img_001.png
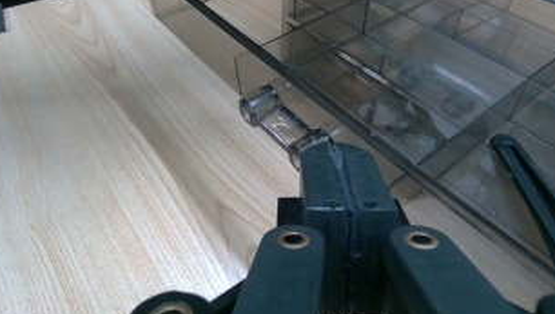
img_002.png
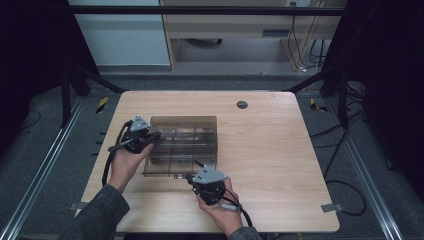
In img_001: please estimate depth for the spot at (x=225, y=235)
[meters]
0.186 meters
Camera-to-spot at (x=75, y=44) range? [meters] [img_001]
0.298 meters
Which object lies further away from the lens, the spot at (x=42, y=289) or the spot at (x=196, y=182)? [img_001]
the spot at (x=196, y=182)
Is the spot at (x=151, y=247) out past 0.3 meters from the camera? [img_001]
nope
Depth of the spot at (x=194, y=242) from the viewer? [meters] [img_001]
0.184 meters
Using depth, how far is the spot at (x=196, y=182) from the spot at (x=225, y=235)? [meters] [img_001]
0.036 meters
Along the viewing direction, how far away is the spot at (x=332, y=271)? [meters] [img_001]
0.081 meters
